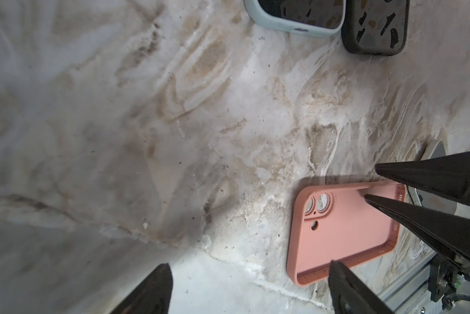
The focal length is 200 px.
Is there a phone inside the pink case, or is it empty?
The pink case is empty.
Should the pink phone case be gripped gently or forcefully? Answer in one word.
Gently
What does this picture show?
A marble-patterned surface with a pink phone case near dark gripper fingers, and two more cases partly in view at the top.
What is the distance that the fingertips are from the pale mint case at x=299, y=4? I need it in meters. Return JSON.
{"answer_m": 0.145}
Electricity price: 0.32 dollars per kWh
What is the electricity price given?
0.32 dollars per kWh
